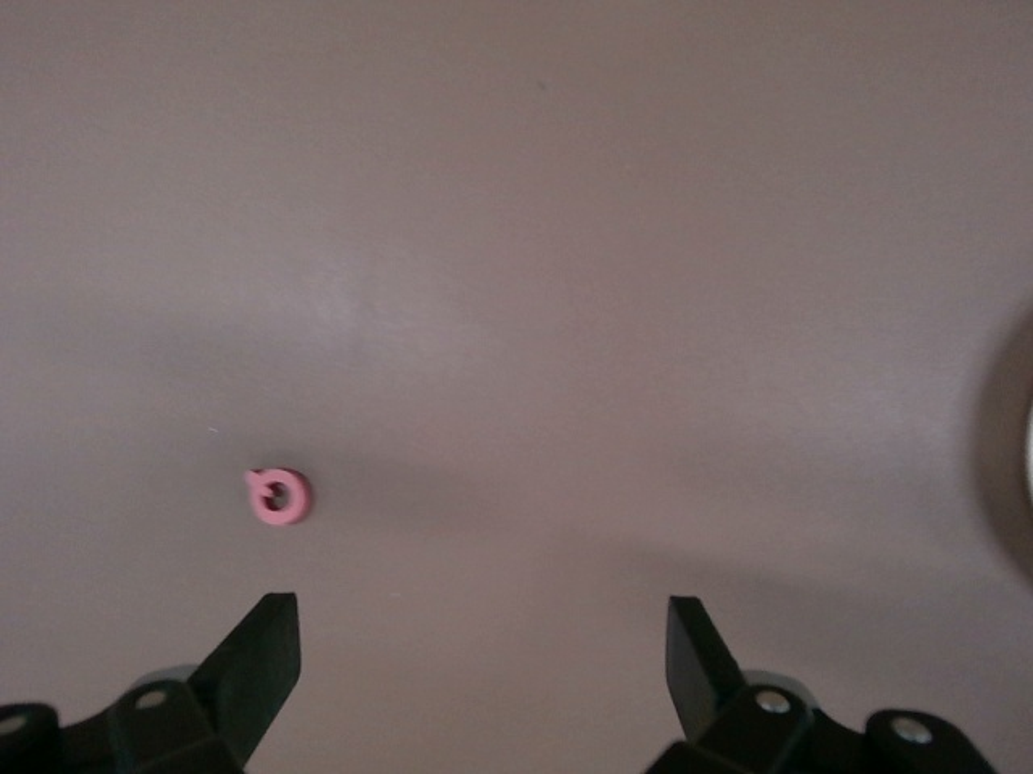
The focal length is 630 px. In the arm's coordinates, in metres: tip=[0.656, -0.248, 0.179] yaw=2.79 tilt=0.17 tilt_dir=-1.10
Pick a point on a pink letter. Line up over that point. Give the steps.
Pink letter: pixel (280, 500)
Where the gripper would land: (545, 513)
Error right in the image: about -0.157 m
Error up in the image: about 0.007 m
Image right, in the arm's axes = (cos(yaw), sin(yaw)) = (cos(2.79), sin(2.79)) = (-0.939, 0.344)
Image up, in the arm's axes = (-sin(yaw), cos(yaw)) = (-0.344, -0.939)
Move = error right * image right + error up * image up = -0.157 * (-0.939, 0.344) + 0.007 * (-0.344, -0.939) = (0.145, -0.061) m
New position = tip + move = (0.656, -0.248) + (0.145, -0.061) = (0.801, -0.309) m
Distance to move = sqrt(0.145^2 + (-0.061)^2) = 0.157 m
Lined up to begin with (within 0.02 m)? 0.157 >= 0.02, so no
